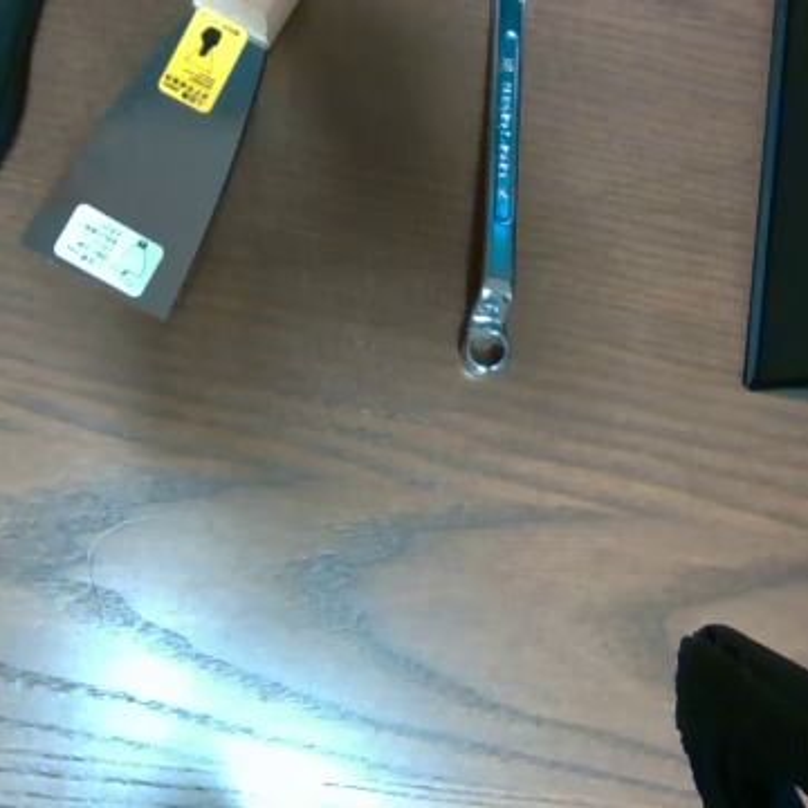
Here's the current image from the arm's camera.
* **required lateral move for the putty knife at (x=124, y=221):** left
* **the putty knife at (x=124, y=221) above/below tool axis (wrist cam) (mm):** 24 up
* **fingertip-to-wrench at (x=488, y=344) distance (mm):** 165
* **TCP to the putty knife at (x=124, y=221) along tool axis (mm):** 158
